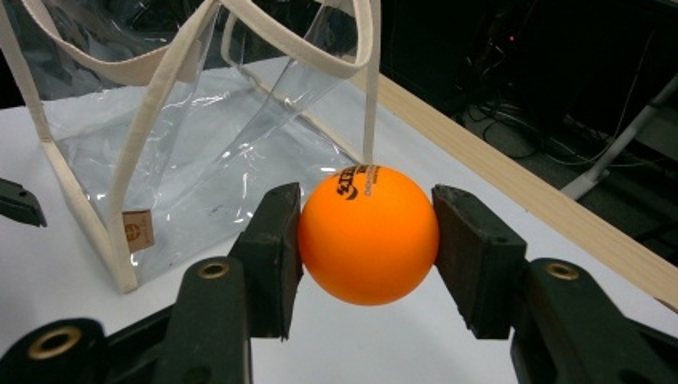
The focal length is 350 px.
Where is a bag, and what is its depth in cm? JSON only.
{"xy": [187, 116], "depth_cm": 39.7}
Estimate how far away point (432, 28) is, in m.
1.459
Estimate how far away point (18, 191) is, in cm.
18.5
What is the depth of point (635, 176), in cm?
149.9
